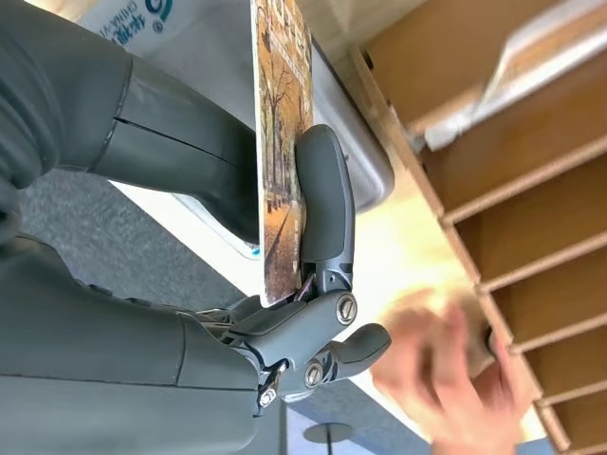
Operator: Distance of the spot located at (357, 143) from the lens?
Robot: Approximately 158 mm
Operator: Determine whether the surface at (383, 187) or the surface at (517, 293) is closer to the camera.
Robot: The surface at (517, 293)
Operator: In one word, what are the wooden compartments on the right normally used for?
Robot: Storage
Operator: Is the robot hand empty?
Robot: No, it is holding a thin item with an autumn-coloured picture of trees.
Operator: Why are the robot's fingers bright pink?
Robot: They're dark grey, not pink.
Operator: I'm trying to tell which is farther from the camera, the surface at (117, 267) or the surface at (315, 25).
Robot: The surface at (117, 267)
